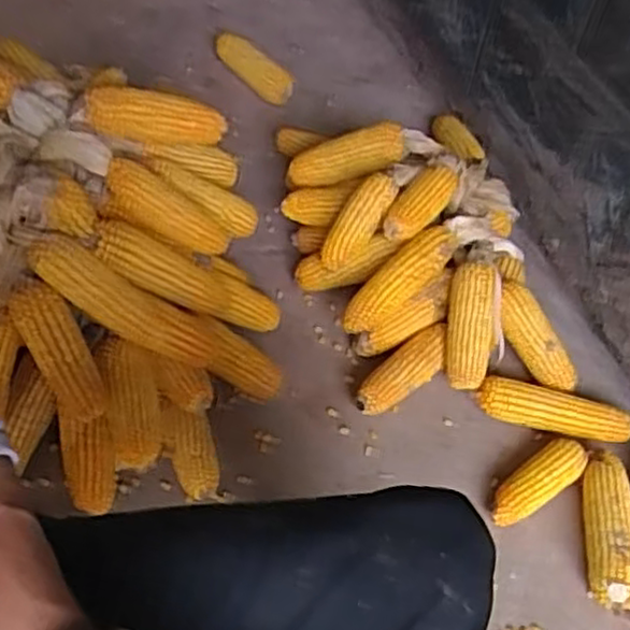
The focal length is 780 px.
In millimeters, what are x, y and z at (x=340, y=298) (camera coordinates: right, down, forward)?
(39, -20, 1161)

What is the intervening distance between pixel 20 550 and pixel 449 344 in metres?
0.806

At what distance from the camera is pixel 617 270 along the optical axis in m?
1.058

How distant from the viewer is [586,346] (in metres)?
1.144

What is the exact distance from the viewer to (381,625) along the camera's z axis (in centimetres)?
38.8

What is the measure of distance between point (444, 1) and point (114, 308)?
0.915 meters

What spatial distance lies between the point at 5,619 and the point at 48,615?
0.015 meters

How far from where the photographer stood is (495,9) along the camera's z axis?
1239 mm

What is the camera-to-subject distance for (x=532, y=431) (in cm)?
102.4

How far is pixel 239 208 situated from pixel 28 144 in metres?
0.266

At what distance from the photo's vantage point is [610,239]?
3.482 ft

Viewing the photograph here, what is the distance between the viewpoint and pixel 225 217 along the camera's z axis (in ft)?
3.256

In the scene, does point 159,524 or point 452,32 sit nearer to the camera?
point 159,524

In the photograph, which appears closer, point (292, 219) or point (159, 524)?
point (159, 524)

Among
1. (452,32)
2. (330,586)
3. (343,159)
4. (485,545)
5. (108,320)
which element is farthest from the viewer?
(452,32)

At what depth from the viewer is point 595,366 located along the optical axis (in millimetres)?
1122

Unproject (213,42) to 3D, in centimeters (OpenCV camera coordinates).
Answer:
(-19.2, -51.1, 156.6)

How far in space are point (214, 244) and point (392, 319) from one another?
280 millimetres

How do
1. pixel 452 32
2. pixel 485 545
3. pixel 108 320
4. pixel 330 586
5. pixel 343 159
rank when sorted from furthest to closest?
pixel 452 32 → pixel 343 159 → pixel 108 320 → pixel 485 545 → pixel 330 586

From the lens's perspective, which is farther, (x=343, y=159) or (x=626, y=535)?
(x=343, y=159)

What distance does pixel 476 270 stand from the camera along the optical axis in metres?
1.044

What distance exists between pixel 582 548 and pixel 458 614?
1.891ft

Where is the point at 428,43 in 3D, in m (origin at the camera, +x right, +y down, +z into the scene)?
(0.206, -0.478, 1.457)
